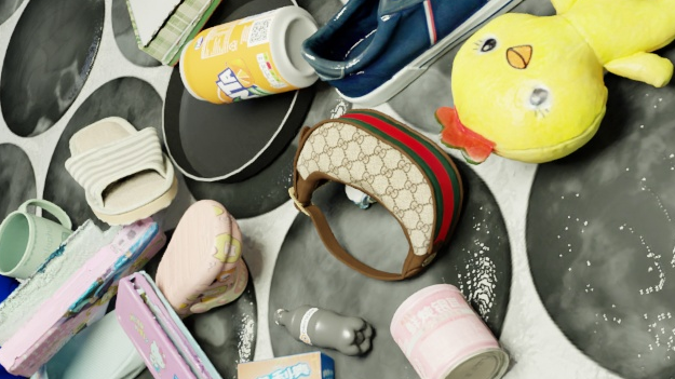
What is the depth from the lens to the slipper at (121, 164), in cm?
115.8
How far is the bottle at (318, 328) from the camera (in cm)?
92.2
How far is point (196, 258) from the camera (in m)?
0.99
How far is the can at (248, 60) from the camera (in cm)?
100.0
